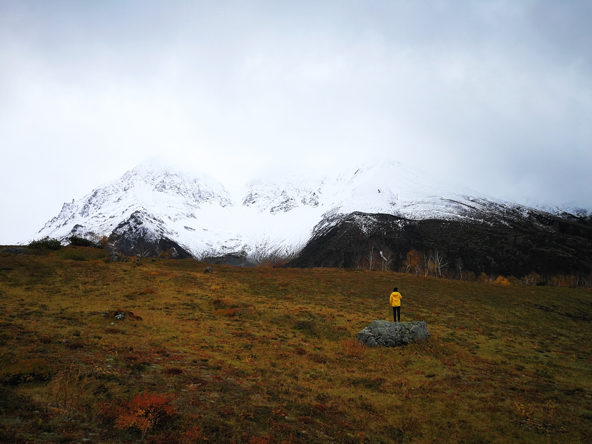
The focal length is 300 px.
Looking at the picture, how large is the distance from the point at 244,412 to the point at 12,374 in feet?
29.7

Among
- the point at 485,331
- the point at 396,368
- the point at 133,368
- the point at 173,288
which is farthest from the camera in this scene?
the point at 173,288

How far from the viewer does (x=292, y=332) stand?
27969mm

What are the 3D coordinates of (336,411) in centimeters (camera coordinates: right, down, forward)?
(188, 890, 1393)

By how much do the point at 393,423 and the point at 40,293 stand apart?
36063 millimetres

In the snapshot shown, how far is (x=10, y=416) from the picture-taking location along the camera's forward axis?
29.2 ft

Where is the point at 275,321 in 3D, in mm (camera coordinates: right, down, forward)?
(-2188, 10427, 30906)

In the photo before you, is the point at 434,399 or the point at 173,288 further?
the point at 173,288

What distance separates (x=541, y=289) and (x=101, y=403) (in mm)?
74916

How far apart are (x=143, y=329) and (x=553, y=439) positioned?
25923 millimetres

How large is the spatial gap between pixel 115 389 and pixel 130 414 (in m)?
2.67

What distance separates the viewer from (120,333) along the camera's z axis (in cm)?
2245

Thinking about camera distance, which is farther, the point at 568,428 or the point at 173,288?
the point at 173,288

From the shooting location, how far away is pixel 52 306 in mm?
27594

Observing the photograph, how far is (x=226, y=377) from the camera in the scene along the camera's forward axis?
16.5 meters

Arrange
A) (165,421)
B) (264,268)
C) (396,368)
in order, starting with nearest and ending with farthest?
(165,421)
(396,368)
(264,268)

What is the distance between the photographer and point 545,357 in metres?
24.0

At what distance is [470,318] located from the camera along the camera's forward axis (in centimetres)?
3669

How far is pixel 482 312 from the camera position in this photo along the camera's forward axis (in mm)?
40094

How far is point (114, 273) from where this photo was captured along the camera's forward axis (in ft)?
150

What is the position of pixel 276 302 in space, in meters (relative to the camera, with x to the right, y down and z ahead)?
(-2.63, 10.67, 39.25)

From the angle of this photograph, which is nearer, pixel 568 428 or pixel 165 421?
pixel 165 421

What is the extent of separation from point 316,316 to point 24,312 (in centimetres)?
2611
